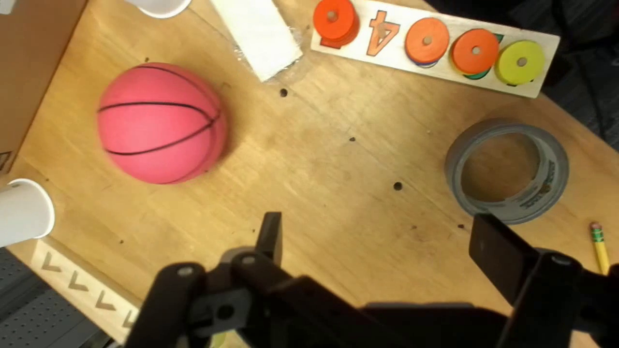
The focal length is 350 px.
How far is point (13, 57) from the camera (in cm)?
38.3
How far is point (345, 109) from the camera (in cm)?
37.3
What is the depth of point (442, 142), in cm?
35.8
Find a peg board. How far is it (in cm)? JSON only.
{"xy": [442, 69], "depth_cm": 33.0}
